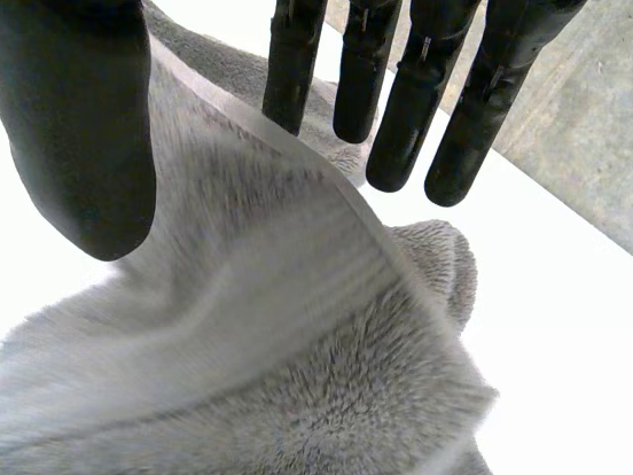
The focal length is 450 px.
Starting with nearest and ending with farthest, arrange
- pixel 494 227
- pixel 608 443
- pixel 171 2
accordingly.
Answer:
pixel 608 443 < pixel 494 227 < pixel 171 2

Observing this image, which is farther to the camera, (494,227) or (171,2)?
(171,2)

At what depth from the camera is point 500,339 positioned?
0.41m

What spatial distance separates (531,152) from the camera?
609 mm

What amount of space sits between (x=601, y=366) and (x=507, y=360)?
9.3 centimetres

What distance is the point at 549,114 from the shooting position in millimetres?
584

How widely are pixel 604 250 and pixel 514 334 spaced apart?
0.22 m

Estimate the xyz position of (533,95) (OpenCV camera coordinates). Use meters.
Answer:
(0.281, -0.183, 0.592)

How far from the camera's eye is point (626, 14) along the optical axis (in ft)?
1.67

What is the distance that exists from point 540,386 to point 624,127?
0.34 metres

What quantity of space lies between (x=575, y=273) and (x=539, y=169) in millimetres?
169

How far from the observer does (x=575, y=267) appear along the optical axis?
0.50 m

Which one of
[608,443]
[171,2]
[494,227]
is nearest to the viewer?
[608,443]

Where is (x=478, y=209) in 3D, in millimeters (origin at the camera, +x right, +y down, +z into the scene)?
(185, -32, 525)

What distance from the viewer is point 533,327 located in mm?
426

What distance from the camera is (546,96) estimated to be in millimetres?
582

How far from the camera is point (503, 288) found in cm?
45.1

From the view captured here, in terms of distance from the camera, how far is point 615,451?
349mm

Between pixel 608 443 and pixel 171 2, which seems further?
pixel 171 2

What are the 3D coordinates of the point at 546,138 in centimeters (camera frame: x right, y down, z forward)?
(29.6, -12.8, 59.2)

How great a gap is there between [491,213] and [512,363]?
0.19 meters

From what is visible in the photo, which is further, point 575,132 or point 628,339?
point 575,132

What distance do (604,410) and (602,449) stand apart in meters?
0.04
